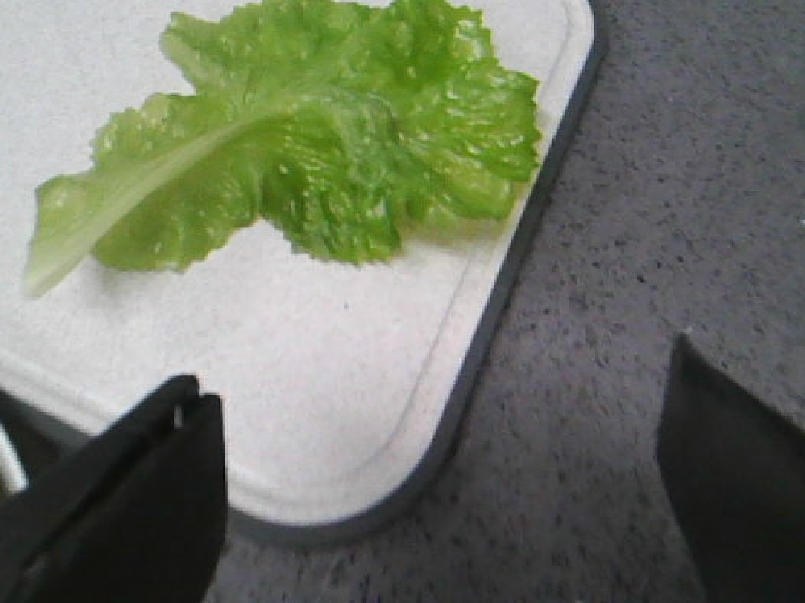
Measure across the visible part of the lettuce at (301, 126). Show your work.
Physical span ≈ 13.7 cm
Edge pixels: (92, 148), (534, 103)
Span in the image = √((534 − 92)² + (148 − 103)²) = 444 px
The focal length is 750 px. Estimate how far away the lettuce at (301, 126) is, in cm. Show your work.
Depth = focal length × physical span ÷ span in the image = 750 × 13.7 ÷ 444 = 23.1 cm
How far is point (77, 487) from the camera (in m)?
0.082
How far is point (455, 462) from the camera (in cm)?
21.7
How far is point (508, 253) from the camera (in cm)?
24.4
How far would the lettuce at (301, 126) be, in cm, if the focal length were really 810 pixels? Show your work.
Depth = focal length × physical span ÷ span in the image = 810 × 13.7 ÷ 444 = 25.0 cm
